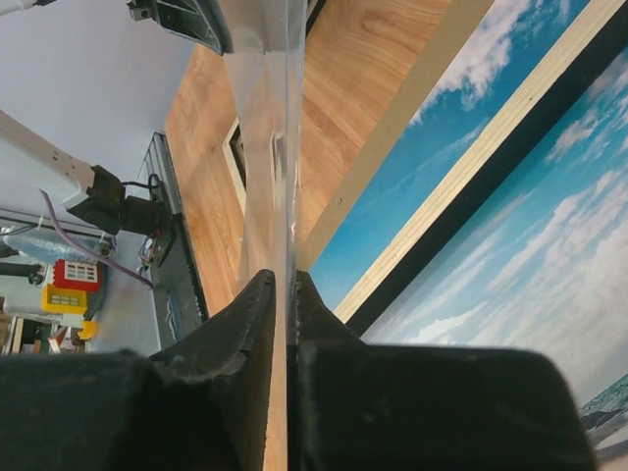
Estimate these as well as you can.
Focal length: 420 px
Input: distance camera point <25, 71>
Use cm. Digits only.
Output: 78.7
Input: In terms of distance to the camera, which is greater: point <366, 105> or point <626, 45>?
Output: point <366, 105>
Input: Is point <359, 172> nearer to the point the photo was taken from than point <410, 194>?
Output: No
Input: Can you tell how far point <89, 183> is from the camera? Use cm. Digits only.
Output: 62.7
